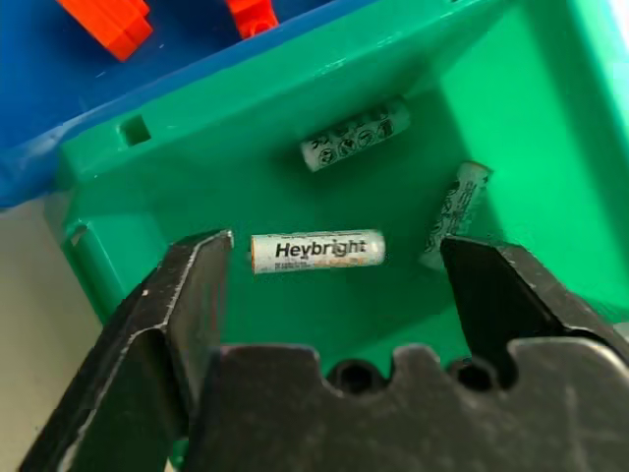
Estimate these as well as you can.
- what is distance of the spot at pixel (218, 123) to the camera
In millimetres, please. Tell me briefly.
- The range from the camera to the spot at pixel (218, 123) is 92 millimetres.
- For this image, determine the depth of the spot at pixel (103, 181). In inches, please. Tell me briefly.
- The camera sees the spot at pixel (103, 181) at a depth of 3.7 inches.
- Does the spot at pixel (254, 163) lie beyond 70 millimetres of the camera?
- Yep
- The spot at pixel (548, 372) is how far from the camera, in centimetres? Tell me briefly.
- The spot at pixel (548, 372) has a depth from the camera of 5.1 centimetres.
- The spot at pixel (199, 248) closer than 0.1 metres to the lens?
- Yep
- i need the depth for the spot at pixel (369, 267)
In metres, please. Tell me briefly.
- The spot at pixel (369, 267) appears at a camera distance of 0.169 metres.
